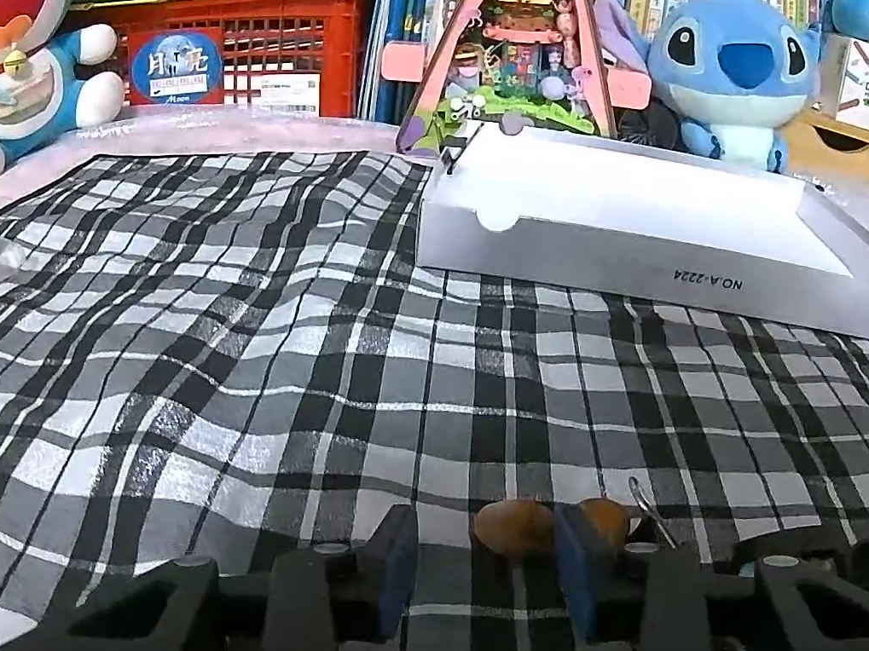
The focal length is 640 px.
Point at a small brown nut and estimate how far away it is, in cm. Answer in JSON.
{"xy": [511, 527], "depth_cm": 17.3}
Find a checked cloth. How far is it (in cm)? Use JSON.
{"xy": [222, 362], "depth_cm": 23.1}
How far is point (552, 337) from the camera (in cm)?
27.5
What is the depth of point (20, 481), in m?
0.16
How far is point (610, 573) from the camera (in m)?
0.10
